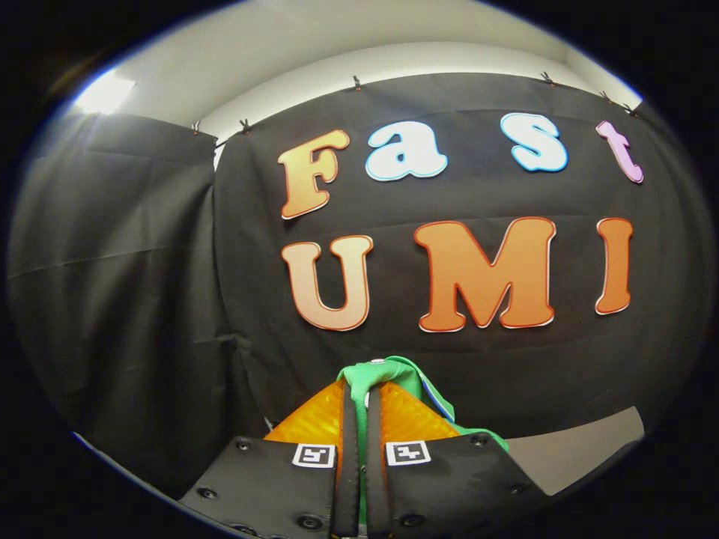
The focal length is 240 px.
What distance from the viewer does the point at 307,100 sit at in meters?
0.722

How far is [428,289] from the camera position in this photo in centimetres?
60.2

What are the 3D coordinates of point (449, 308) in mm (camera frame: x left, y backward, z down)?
(-230, -579, 112)

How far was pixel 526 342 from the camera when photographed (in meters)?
0.503

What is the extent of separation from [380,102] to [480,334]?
88.6 cm

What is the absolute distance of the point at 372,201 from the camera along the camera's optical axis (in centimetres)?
65.5

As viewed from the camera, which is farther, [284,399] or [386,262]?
[284,399]

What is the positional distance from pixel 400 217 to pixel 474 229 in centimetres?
19.9

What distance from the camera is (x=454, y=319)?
22.68 inches

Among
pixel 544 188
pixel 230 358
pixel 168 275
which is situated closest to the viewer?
pixel 544 188

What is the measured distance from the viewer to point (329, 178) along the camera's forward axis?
2.306 ft

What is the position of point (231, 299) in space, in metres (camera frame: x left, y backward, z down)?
(0.467, -0.783, 0.124)

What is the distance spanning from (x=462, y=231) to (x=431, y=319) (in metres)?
0.270

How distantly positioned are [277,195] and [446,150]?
1.895 ft

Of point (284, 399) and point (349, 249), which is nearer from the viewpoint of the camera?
point (349, 249)

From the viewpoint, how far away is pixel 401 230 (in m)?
0.623

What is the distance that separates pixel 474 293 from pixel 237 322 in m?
0.790

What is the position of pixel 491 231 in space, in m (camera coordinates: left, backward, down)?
(-0.328, -0.530, -0.109)

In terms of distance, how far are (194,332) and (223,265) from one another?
297 mm

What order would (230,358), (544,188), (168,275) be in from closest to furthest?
1. (544,188)
2. (168,275)
3. (230,358)

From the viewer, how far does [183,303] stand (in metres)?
0.649

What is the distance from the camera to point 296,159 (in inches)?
29.39
